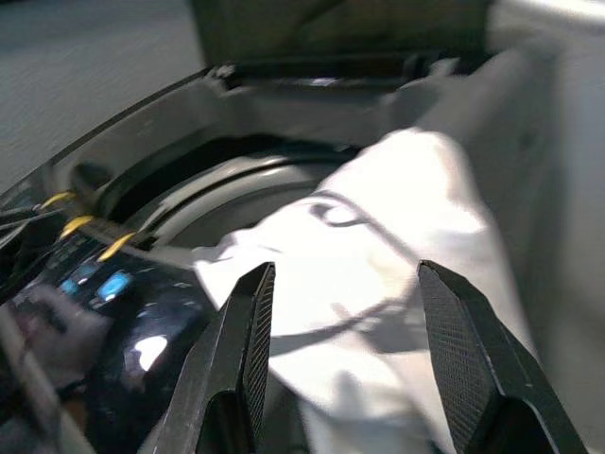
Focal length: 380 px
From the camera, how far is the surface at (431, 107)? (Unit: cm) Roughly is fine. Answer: Close to 28cm.
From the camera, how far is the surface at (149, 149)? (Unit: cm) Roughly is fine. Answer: Roughly 53cm.
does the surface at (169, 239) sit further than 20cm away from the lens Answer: Yes.
